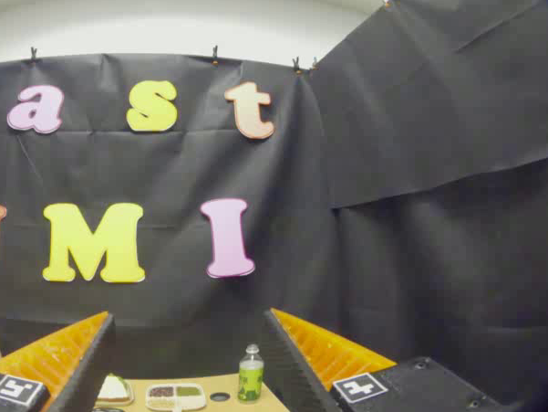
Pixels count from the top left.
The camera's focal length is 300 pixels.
Please tell me the depth of pixel 137,10 as seen from the camera.
=> 152.7 cm
Out of pixel 139,222 and pixel 209,83, which one is the farther away?
=> Pixel 209,83
Tell me which of pixel 294,249 and pixel 425,238 sits nearer to the lens.
=> Pixel 425,238
how far away is pixel 100,232 from the camera in this shot
=> 87.7 cm
dist pixel 209,83 to pixel 137,10?
=> 122.5 cm
is pixel 42,58 closer than 40 cm to the camera
(Y/N)
=> N
